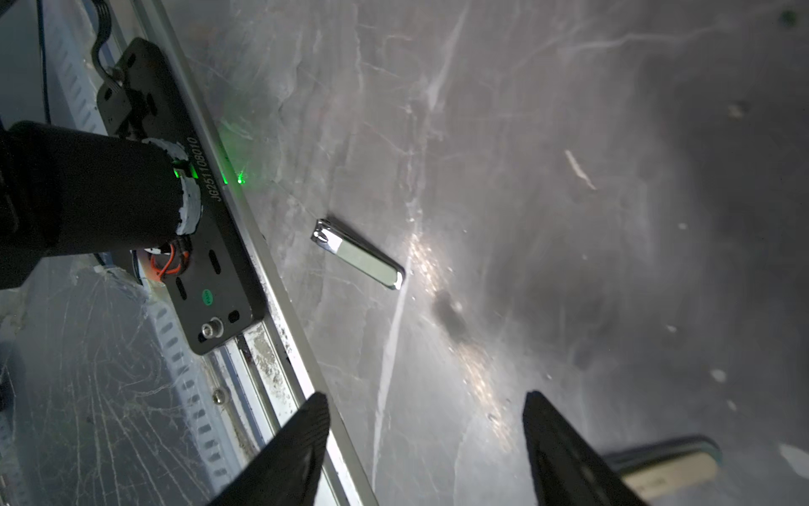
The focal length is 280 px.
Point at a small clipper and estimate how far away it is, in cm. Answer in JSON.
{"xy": [333, 239], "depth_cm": 15.6}
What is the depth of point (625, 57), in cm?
11.0
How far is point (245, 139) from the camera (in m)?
0.181
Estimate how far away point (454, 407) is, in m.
0.145
